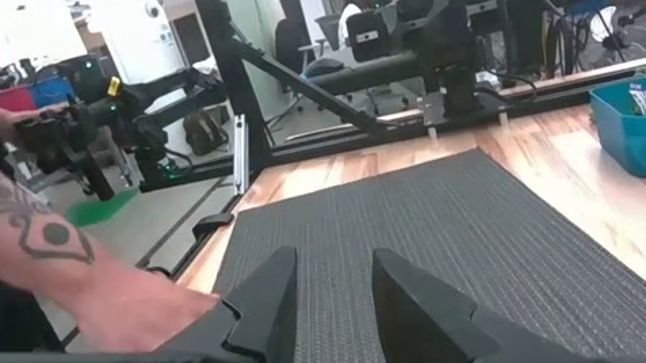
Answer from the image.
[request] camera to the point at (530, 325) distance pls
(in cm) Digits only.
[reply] 31.4
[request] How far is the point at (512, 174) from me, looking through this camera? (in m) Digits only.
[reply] 0.535
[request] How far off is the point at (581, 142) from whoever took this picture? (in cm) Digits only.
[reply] 56.2
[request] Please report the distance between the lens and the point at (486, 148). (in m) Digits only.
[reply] 0.623
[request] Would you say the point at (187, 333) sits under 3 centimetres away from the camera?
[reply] no
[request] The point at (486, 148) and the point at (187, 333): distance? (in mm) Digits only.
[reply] 616
